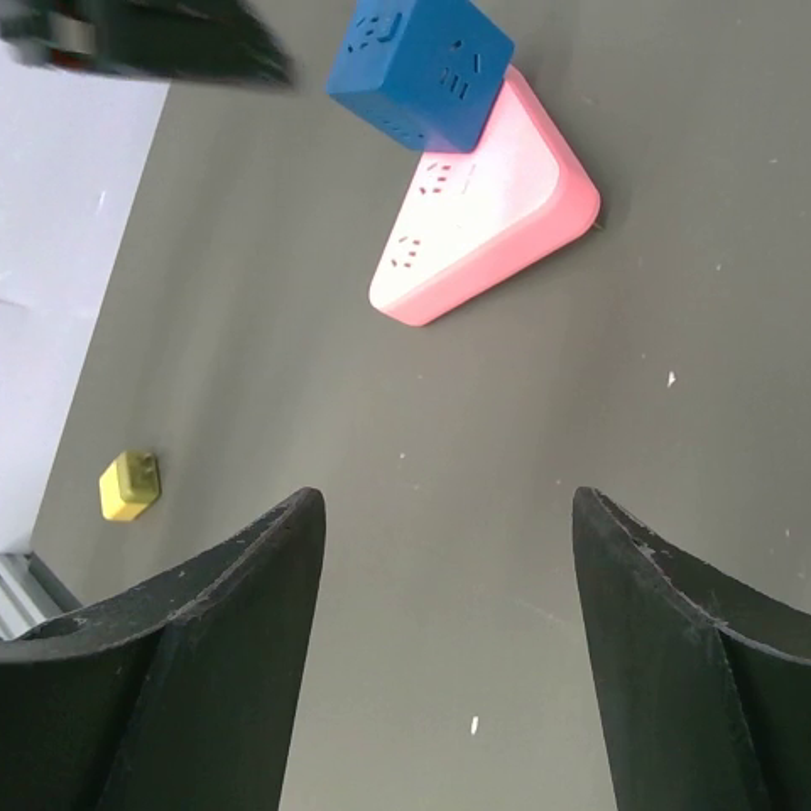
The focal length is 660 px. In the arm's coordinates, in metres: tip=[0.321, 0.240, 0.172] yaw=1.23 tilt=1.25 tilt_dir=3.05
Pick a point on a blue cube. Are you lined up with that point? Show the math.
Blue cube: pixel (421, 66)
Going straight down, the gripper lands at: (683, 550)
Offset right in the image ≈ -0.066 m
Offset up in the image ≈ 0.210 m
Image right, in the arm's axes = (cos(yaw), sin(yaw)) = (cos(1.23), sin(1.23)) = (0.334, 0.942)
Image up, in the arm's axes = (-sin(yaw), cos(yaw)) = (-0.942, 0.334)
Move = offset right · image right + offset up · image up = -0.066 · (0.334, 0.942) + 0.210 · (-0.942, 0.334) = (-0.220, 0.008) m
New position = tip + move = (0.321, 0.240) + (-0.220, 0.008) = (0.101, 0.248) m
Distance to move = √((-0.220)² + 0.008²) = 0.220 m
Lined up (within 0.02 m)? 0.220 ≥ 0.02, so no
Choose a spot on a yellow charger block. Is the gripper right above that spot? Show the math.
Yellow charger block: pixel (132, 480)
Going straight down, the gripper lands at: (683, 550)
Offset right in the image ≈ -0.413 m
Offset up in the image ≈ 0.071 m
Image right, in the arm's axes = (cos(yaw), sin(yaw)) = (cos(1.23), sin(1.23)) = (0.334, 0.942)
Image up, in the arm's axes = (-sin(yaw), cos(yaw)) = (-0.942, 0.334)
Move = offset right · image right + offset up · image up = -0.413 · (0.334, 0.942) + 0.071 · (-0.942, 0.334) = (-0.205, -0.365) m
New position = tip + move = (0.321, 0.240) + (-0.205, -0.365) = (0.116, -0.125) m
Distance to move = √((-0.205)² + (-0.365)²) = 0.419 m
Lined up (within 0.02 m)? 0.419 ≥ 0.02, so no
